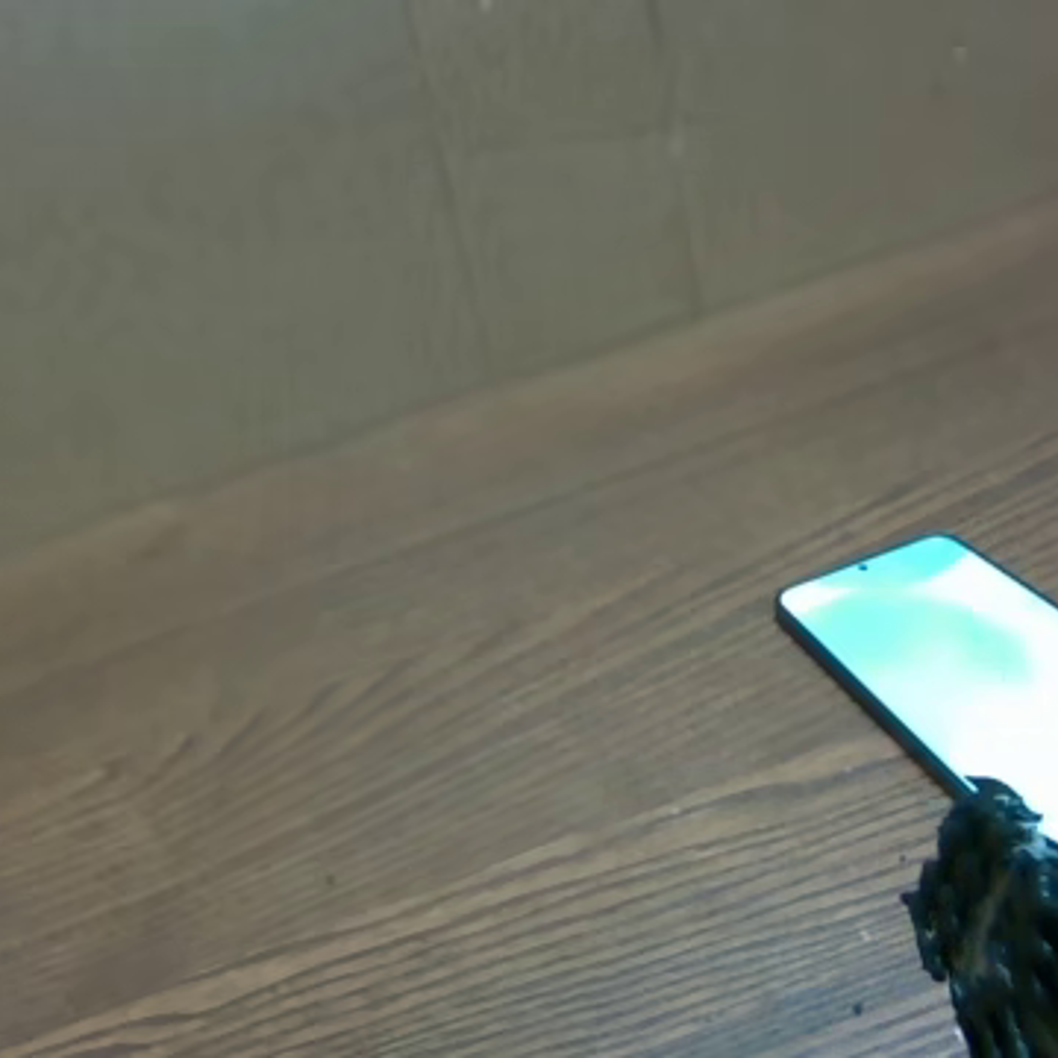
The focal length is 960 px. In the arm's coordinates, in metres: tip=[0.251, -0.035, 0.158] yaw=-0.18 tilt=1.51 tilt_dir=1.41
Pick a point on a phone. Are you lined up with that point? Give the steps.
Phone: at (1006, 692)
Spot straight below the gripper: below the image
Error right in the image ~ 0.152 m
Error up in the image ~ 0.167 m
Image right, in the arm's axes = (cos(yaw), sin(yaw)) = (cos(-0.18), sin(-0.18)) = (0.984, -0.179)
Image up, in the arm's axes = (-sin(yaw), cos(yaw)) = (0.179, 0.984)
Move = error right * image right + error up * image up = 0.152 * (0.984, -0.179) + 0.167 * (0.179, 0.984) = (0.179, 0.137) m
Target = tip + move = (0.251, -0.035) + (0.179, 0.137) = (0.430, 0.102) m
Distance to move = sqrt(0.179**2 + 0.137**2) = 0.225 m
Lined up (within 0.02 m)? 0.225 >= 0.02, so no
